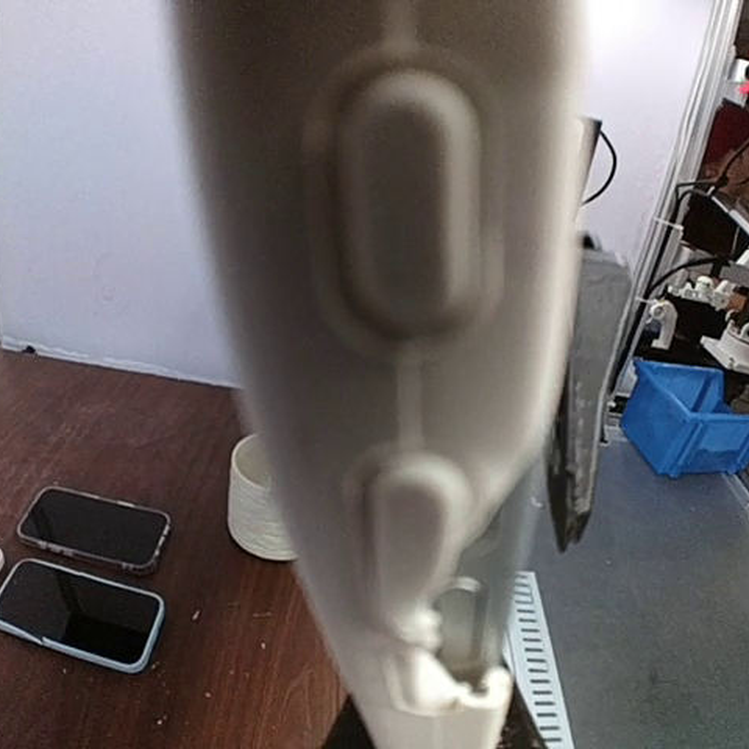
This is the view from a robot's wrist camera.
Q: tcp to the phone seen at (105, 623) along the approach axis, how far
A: 166 mm in the pointing direction.
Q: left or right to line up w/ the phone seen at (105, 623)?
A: From what I can see, left.
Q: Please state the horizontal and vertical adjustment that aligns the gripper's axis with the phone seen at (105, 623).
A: Move the gripper 263 mm to the left and 224 mm down.
